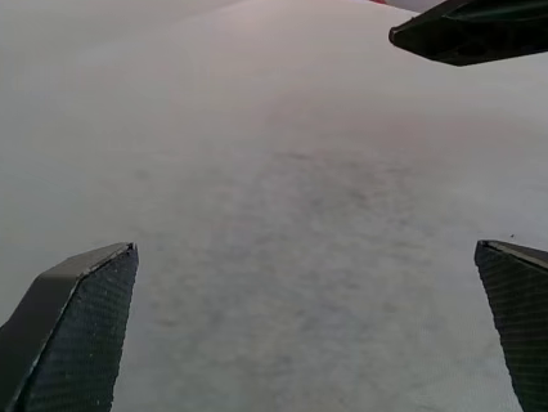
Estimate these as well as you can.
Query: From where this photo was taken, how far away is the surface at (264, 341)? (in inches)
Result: about 7.3 inches
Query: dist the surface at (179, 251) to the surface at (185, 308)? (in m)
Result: about 0.033 meters
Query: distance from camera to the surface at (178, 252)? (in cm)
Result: about 22.0 centimeters
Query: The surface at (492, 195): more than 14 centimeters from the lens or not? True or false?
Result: true
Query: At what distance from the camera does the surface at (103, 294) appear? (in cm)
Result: about 8.4 centimeters
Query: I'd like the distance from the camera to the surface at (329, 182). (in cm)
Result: about 28.0 centimeters
